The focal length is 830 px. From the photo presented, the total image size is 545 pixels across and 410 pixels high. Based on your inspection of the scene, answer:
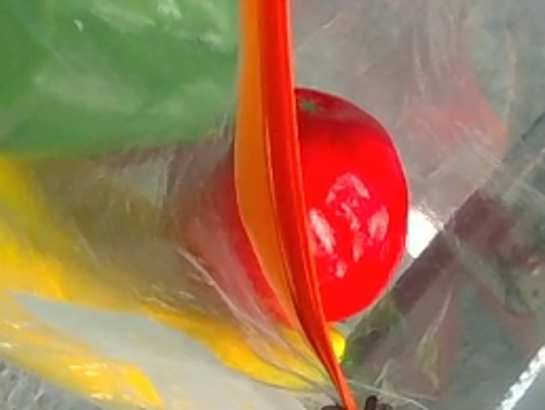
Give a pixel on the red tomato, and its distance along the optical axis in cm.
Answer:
(339, 208), 25.5 cm

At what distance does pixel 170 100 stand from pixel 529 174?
1.063 ft

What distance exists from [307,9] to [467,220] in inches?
6.35

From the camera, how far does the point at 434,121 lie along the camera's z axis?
457 mm

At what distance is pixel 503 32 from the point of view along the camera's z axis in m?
0.48

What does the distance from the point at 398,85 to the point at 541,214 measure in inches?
5.69

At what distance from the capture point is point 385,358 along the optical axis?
461 millimetres

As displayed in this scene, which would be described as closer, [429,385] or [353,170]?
[353,170]

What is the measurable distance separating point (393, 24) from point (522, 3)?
99 millimetres

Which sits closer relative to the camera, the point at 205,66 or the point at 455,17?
the point at 205,66

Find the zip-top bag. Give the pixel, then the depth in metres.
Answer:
(524,187), 0.503 metres

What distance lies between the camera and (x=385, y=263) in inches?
10.50

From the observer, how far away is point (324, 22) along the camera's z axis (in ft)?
1.34

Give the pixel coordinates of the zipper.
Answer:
[258,60]

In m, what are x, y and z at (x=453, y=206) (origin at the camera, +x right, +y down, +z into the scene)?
(0.104, 0.001, 0.475)

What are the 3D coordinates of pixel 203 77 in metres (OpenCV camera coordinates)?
(-0.018, -0.035, 0.239)

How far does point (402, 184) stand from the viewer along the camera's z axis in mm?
273

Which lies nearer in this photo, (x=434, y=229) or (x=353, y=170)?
(x=353, y=170)

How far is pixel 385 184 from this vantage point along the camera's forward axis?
267mm

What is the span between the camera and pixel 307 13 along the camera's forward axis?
0.40m
